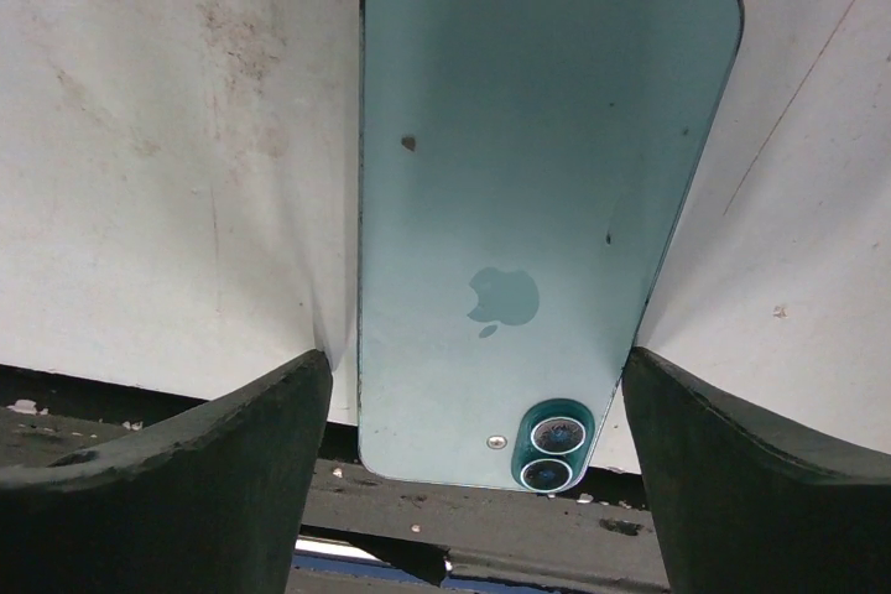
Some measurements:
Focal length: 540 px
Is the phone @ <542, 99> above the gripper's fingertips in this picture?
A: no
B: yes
B
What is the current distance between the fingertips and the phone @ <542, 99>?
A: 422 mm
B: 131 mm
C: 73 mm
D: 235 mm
C
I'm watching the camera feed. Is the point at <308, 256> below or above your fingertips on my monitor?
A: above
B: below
A
